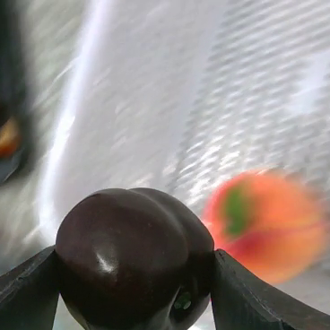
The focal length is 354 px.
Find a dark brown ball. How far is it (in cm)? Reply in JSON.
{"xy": [133, 255], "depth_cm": 12.1}
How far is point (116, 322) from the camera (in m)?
0.12
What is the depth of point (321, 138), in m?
0.25
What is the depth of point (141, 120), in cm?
34.0
